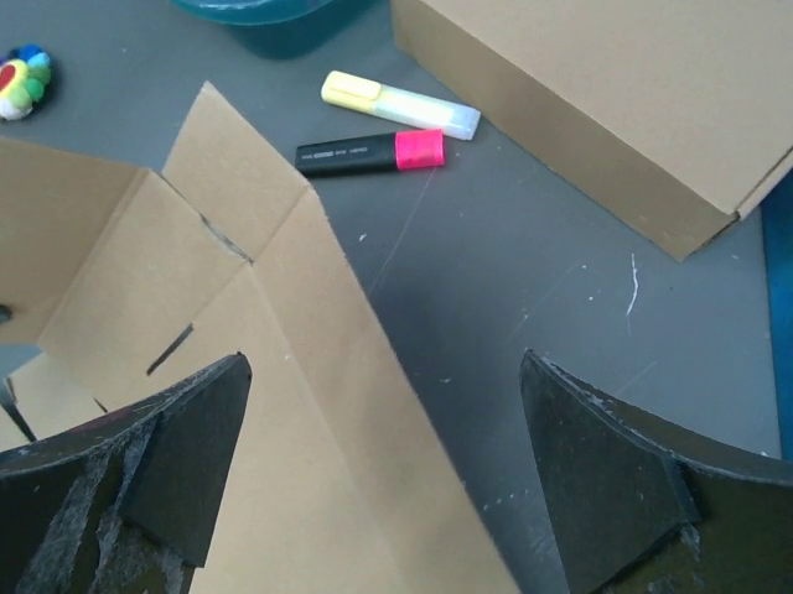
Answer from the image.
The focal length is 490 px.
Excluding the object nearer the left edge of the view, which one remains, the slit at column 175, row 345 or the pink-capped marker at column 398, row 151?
the pink-capped marker
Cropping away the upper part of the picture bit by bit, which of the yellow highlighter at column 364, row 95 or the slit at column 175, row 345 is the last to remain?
the slit
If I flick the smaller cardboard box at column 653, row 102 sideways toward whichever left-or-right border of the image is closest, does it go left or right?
right
